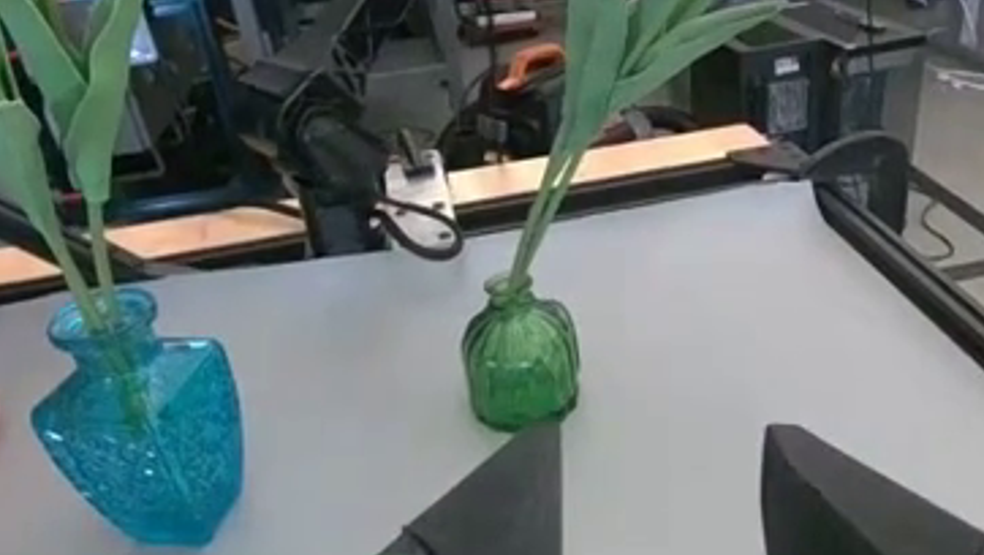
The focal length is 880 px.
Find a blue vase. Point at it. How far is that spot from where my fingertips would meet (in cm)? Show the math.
Where the fingertips would meet: at (670, 456), depth ≈ 10.9 cm
Blue vase: at (137, 423), depth ≈ 38.6 cm
Forward = object depth − fingertip depth = 38.6 − 10.9 = 27.7 cm
Right of the fingertips ≈ -20.9 cm
Down from the fingertips ≈ 3.3 cm
Straight-line distance = √(forward² + right² + down²) = √(27.7² + (-20.9)² + 3.3²) = 34.9 cm
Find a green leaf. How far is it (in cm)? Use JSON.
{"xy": [88, 140], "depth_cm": 30.3}
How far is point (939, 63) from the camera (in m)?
3.56
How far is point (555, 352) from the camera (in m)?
0.49
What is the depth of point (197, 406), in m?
0.41
